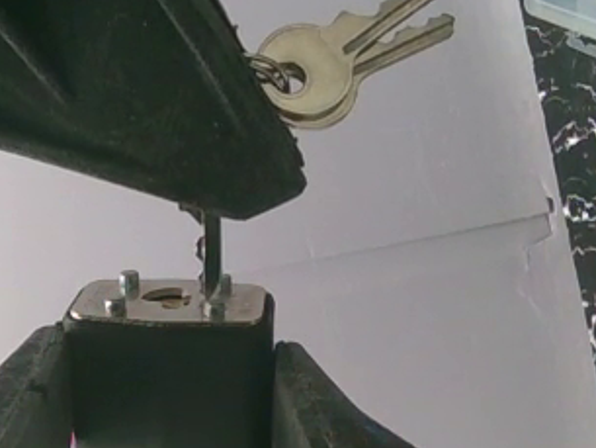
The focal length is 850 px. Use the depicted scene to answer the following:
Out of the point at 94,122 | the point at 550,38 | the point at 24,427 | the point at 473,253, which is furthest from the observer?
the point at 473,253

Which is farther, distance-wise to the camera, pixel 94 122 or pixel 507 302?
pixel 507 302

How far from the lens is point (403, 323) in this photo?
78.7 centimetres

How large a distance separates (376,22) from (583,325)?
2.409 ft

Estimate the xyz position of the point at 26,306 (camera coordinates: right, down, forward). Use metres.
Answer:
(-0.236, 0.071, 0.709)

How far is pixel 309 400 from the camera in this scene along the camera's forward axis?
0.357 ft

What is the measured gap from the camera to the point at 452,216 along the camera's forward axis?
801mm

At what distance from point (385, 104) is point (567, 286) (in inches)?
9.32

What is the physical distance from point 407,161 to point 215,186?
680 millimetres

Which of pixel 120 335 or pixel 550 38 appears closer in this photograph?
pixel 120 335

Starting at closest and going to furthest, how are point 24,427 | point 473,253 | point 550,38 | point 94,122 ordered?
point 24,427, point 94,122, point 550,38, point 473,253

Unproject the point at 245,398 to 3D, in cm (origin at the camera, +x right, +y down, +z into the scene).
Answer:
(-0.8, 2.7, 13.0)

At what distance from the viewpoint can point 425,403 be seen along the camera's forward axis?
31.04 inches

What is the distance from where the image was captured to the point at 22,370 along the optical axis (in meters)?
0.116

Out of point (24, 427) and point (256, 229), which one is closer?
point (24, 427)

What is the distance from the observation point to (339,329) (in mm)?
773

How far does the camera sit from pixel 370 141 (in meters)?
0.786

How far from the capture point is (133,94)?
116 millimetres

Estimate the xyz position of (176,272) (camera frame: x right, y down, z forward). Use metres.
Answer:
(-0.108, 0.044, 0.742)

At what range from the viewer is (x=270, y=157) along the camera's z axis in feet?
0.407

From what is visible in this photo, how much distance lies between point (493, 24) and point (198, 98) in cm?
74.4

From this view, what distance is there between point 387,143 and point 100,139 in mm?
682

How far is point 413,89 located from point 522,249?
179mm
